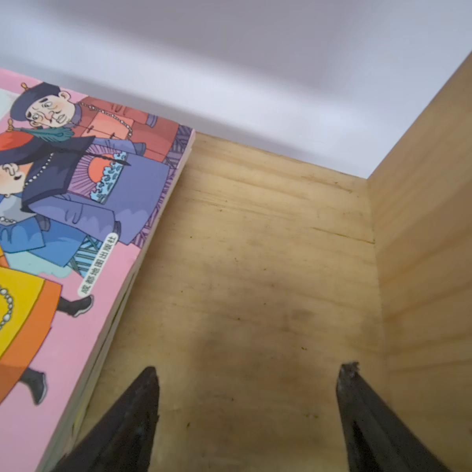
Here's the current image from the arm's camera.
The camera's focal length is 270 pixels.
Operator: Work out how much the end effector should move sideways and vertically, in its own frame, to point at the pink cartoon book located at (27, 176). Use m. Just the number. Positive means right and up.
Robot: -0.11, 0.05
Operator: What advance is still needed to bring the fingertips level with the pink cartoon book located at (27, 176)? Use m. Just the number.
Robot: 0.07
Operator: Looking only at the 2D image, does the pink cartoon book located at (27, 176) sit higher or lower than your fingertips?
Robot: higher
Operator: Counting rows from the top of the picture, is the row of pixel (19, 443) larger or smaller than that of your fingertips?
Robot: larger
